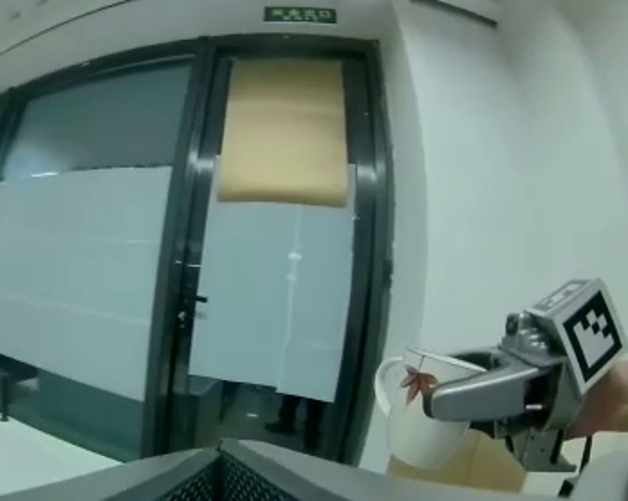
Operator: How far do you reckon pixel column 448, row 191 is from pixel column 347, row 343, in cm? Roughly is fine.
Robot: 67 centimetres
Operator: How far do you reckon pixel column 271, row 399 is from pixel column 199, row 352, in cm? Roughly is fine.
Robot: 38 centimetres
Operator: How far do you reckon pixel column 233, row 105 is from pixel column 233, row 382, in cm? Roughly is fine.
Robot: 133 centimetres
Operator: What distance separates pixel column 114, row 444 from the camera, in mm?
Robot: 880 millimetres
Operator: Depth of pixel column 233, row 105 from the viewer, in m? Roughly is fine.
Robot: 1.30 metres
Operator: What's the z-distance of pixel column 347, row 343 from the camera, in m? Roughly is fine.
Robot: 1.11 metres
